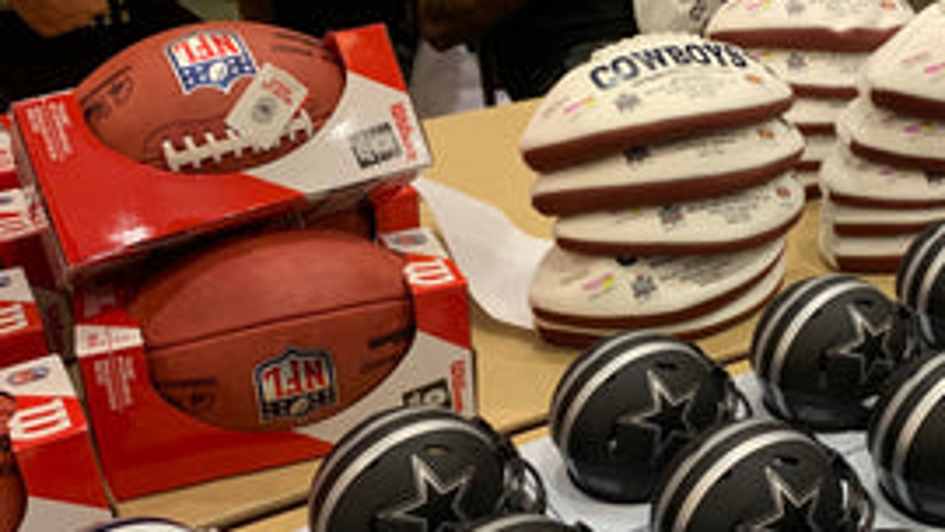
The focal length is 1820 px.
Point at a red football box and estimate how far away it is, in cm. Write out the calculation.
Pixel: (225, 449)
Endpoints: (92, 421), (470, 337)
Apparent size = √((470 − 92)² + (421 − 337)²) = 387 px
Physical size ≈ 30.8 cm
Depth = focal length × physical size ÷ apparent size = 1820 × 30.8 ÷ 387 = 144.8 cm
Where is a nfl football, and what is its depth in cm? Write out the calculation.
Pixel: (274, 327)
Endpoints: (145, 348), (411, 302)
Apparent size = √((411 − 145)² + (348 − 302)²) = 270 px
Physical size ≈ 21.5 cm
Depth = focal length × physical size ÷ apparent size = 1820 × 21.5 ÷ 270 = 144.9 cm
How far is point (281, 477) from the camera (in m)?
1.484
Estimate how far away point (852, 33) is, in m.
1.831
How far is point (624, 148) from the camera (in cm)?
157.9
